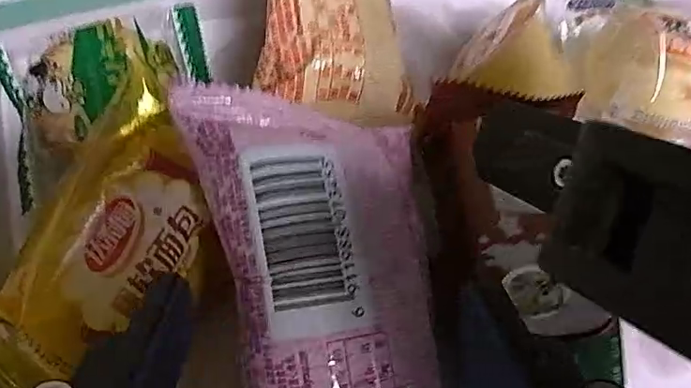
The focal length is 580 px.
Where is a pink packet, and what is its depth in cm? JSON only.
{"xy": [311, 198], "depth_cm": 11.7}
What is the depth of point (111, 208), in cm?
12.6
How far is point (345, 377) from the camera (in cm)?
10.4
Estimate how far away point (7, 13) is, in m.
0.178
